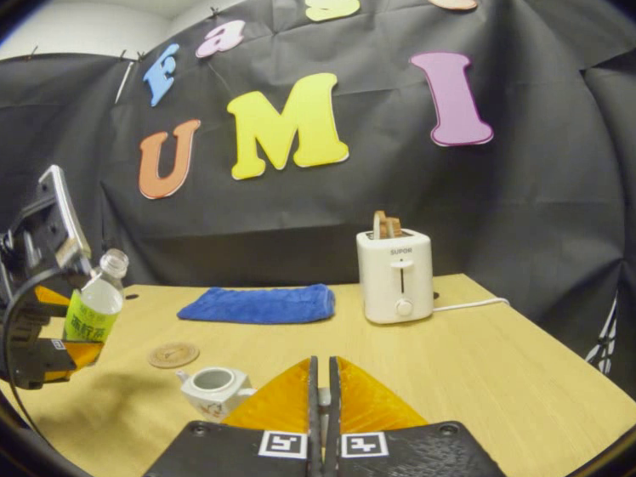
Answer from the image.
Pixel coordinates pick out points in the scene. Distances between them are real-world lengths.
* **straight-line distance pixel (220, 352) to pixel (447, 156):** 26 in
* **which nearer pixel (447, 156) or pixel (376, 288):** pixel (376, 288)
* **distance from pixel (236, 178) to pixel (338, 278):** 17 in
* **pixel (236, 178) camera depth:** 30 in
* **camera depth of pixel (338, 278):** 28 in
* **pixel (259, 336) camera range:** 18 in
